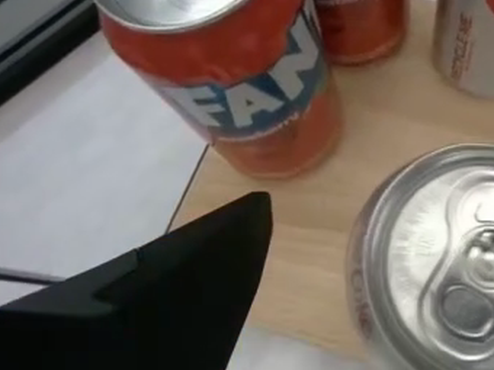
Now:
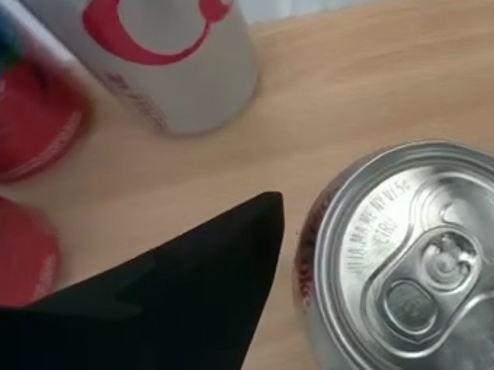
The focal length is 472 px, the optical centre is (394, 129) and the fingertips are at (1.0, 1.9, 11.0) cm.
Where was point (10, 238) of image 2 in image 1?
[329, 105]
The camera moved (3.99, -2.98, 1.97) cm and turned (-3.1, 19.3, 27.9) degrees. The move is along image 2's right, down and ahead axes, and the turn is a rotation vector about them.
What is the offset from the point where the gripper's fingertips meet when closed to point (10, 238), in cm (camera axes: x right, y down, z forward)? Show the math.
Same point in image 1: (329, 105)
Lens distortion: small
With the camera's turn undone = (329, 105) rotated by (3.1, -19.3, -27.9) degrees = (148, 154)
Disparity in x = 148 - 10 = 138 px
Pixels from centre = 148 - 394 = -246 px
Depth = (focal length * move right - pixels from centre * move ahead) / disparity = (472 * 3.99 - (-246) * 1.97) / 138 = (1883.28 - (-484.62)) / 138 = 2367.9 / 138 = 17.2 cm
Right of the camera ≈ -14.2 cm
Down from the camera ≈ 4.0 cm
From the fingertips = (right, down, depth) - fingertips = (-14.2, 4.0, 17.2) - (1.0, 1.9, 11.0) = (-15.2, 2.1, 6.2) cm
Between the fingers? no
